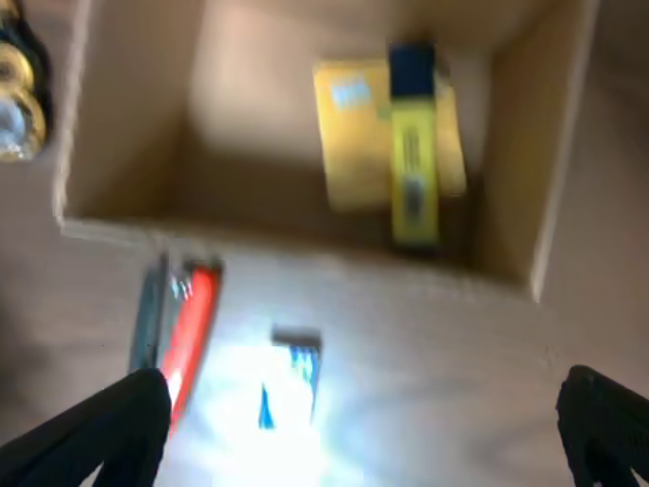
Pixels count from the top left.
Exercise: find the lateral displacement from the fingertips to the box at (191, 148). Answer in centimetres.
Answer:
Left 10.1 centimeters
How far should I advance the hand so its fingertips are level with the box at (191, 148), in centimetres?
Answer:
Roughly 18.7 centimeters
